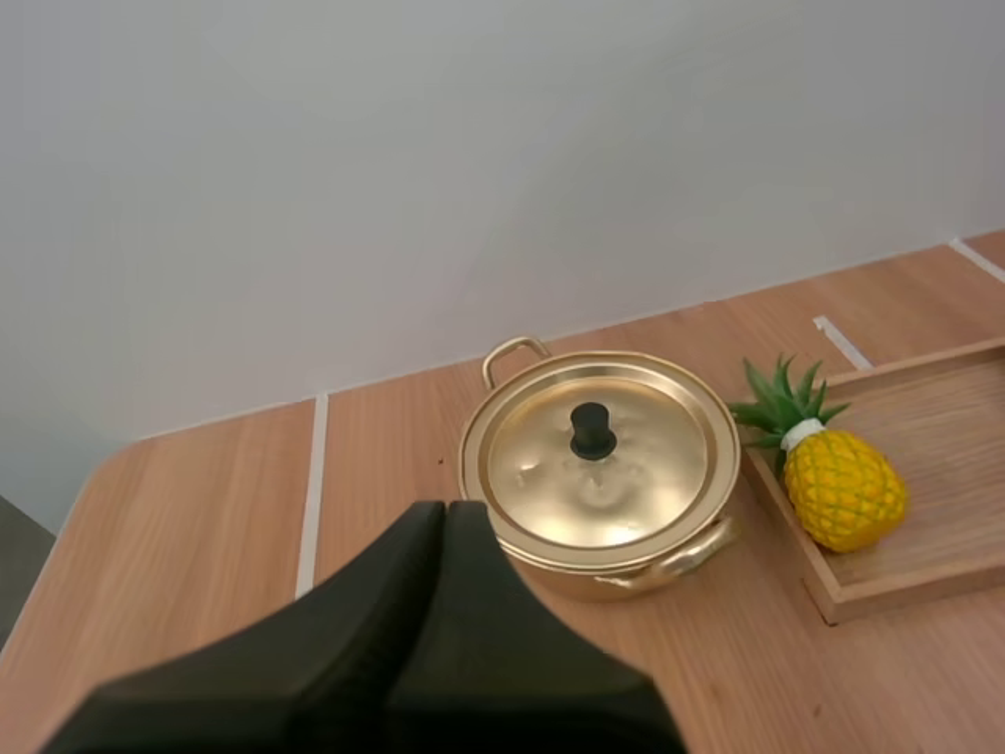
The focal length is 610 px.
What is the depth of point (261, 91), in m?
0.398
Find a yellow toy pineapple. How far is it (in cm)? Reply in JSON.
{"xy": [845, 490], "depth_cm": 33.3}
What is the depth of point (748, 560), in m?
0.380
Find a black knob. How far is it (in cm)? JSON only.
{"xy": [594, 440], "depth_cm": 35.8}
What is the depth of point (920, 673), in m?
0.317
